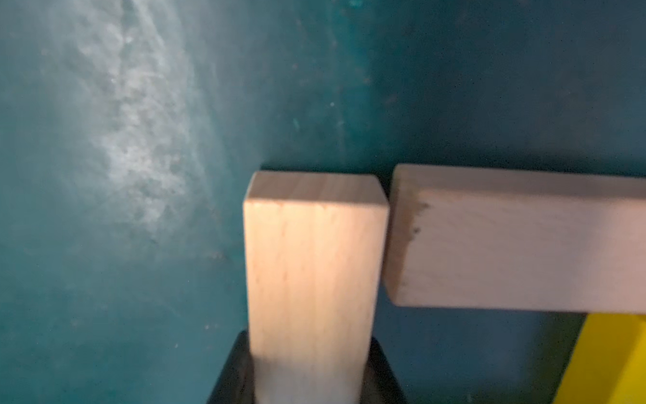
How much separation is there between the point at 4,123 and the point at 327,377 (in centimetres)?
9.4

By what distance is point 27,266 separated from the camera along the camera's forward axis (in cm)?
8.3

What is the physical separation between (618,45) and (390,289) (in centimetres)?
7.2

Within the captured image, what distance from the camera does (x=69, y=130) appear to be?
0.070 m

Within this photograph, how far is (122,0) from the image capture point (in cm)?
6.0

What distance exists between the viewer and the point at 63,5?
59mm

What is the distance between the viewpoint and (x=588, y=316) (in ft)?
0.367

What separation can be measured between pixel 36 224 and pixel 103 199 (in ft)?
0.066

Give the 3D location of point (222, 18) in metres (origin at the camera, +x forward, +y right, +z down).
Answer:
(0.065, -0.022, -0.036)

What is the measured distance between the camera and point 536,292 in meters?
0.084

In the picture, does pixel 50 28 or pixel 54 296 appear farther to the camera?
pixel 54 296

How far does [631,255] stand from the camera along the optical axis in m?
0.082

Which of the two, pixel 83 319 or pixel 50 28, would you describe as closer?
pixel 50 28

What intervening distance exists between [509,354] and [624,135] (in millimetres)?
69

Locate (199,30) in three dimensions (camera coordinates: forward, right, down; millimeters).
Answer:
(65, -27, -34)

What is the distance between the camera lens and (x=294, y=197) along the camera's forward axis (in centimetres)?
6.3

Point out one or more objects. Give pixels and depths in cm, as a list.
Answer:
- tan building block (311, 270): 6.7 cm
